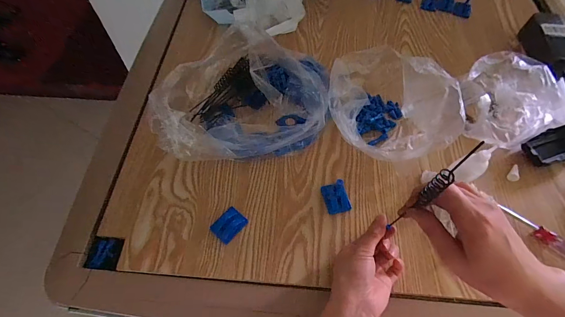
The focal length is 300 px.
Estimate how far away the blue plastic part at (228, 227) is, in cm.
41.2
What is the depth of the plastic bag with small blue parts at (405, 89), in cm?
45.9
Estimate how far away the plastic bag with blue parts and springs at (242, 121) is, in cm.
47.0
